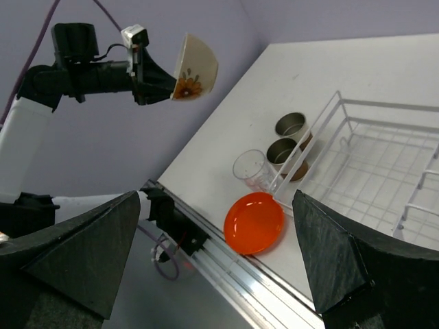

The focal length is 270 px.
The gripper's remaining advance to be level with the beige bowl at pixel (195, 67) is 30.0 centimeters.
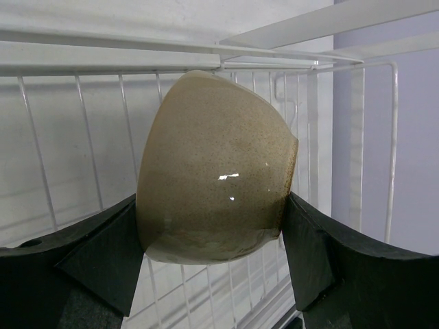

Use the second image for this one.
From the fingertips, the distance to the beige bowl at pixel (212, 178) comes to 3.8 centimeters.
